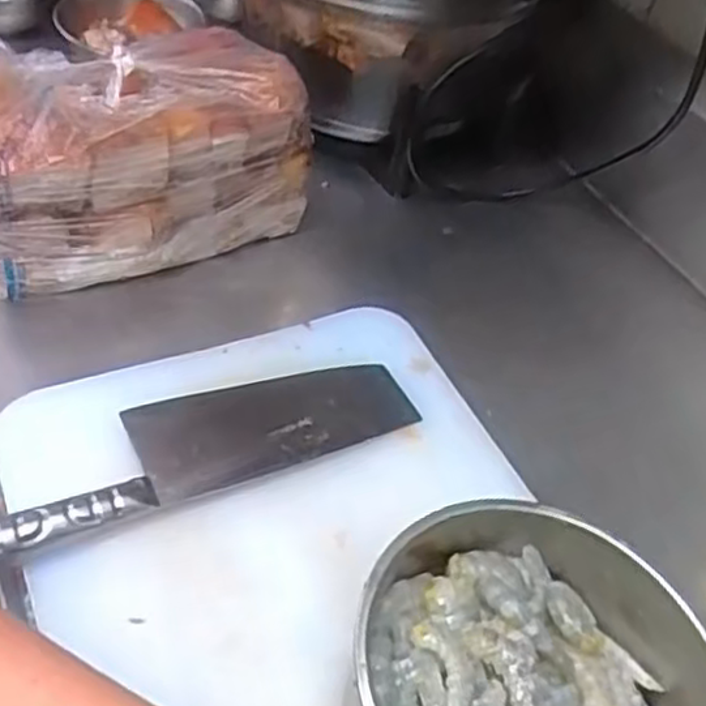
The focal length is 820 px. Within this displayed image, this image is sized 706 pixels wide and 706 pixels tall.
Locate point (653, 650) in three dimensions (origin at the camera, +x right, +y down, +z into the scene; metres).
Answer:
(0.161, 0.161, 0.485)

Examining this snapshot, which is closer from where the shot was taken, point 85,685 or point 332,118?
point 85,685

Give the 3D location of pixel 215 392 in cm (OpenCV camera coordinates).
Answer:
(-10.4, 2.9, 61.7)

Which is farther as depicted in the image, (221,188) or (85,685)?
(221,188)

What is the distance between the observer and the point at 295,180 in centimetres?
74.6

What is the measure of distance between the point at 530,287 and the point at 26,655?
0.639 meters

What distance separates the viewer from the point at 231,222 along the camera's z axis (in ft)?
2.389

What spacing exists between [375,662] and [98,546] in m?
0.205

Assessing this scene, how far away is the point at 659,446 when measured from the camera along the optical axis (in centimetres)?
75.8

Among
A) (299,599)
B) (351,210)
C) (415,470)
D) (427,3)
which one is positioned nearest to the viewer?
(299,599)

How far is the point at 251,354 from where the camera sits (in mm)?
649

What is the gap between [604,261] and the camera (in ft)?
2.758

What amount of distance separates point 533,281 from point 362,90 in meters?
0.255

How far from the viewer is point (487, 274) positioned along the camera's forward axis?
847 mm

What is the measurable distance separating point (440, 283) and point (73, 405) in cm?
39.6

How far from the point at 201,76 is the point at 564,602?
19.05 inches

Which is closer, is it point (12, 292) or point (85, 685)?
point (85, 685)

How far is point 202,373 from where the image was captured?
24.66 inches

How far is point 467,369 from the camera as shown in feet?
2.647

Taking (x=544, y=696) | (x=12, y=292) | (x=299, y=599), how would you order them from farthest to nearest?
1. (x=12, y=292)
2. (x=299, y=599)
3. (x=544, y=696)

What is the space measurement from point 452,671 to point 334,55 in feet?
1.944

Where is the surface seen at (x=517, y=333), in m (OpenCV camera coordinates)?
(0.155, -0.020, 0.823)

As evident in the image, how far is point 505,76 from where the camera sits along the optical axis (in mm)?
861
